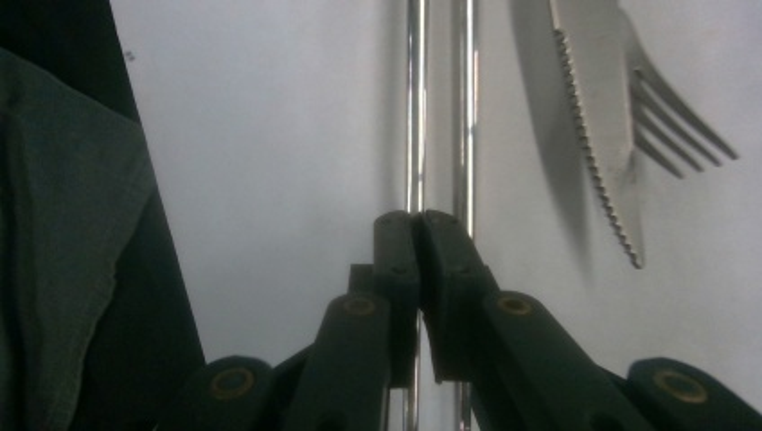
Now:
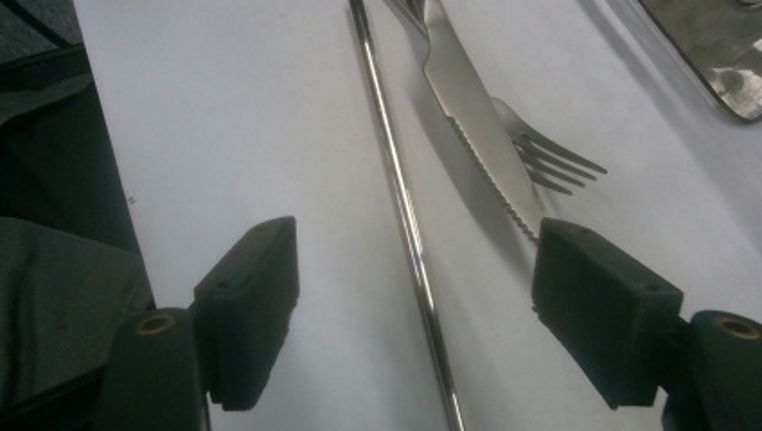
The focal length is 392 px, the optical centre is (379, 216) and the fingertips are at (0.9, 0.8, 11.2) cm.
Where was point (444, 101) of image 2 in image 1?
[558, 7]
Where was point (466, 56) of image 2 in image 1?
out of view
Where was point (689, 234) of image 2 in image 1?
out of view
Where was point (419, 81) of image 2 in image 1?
out of view
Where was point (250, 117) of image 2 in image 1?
out of view
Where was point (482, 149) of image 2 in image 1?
[586, 88]
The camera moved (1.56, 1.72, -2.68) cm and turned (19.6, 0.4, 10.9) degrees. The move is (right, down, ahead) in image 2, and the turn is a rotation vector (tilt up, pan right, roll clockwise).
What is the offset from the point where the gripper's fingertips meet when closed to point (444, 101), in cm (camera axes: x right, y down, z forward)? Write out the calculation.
In image 1: (558, 7)
Lens distortion: small
Without the rotation = (558, 7) rotated by (-19.6, -0.4, -10.9) degrees = (508, 132)
Disparity in x = 508 - 444 = 64 px
Pixels from centre = 508 - 379 = 129 px
Depth = (focal length × move right - pixels from centre × move ahead) / disparity = (392 × 1.56 - 129 × (-2.68)) / 64 = (611.52 - (-345.72)) / 64 = 957.24 / 64 = 15.0 cm
Right of the camera = (x - centre x) × depth / focal length = (444 - 379) × 15.0 / 392 = 2.5 cm
Down from the camera = (y - centre y) × depth / focal length = (101 - 216) × 15.0 / 392 = -4.4 cm
From the fingertips = (right, down, depth) - fingertips = (2.5, -4.4, 15.0) - (0.9, 0.8, 11.2) = (1.6, -5.2, 3.8) cm
If I closed now, would that point be between the fingertips? no
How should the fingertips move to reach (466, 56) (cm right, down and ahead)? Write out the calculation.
In image 1: out of view, so can't triangulate
Estimated depth ≈ 16.0 cm
Right of the camera = (x - centre x) × depth / focal length = (466 - 379) × 16.0 / 392 = 3.6 cm
Down from the camera = (y - centre y) × depth / focal length = (56 - 216) × 16.0 / 392 = -6.5 cm
From the fingertips = (right, down, depth) - fingertips = (3.6, -6.5, 16.0) - (0.9, 0.8, 11.2) = (2.7, -7.3, 4.8) cm
If I closed now, would that point be between the fingertips? no
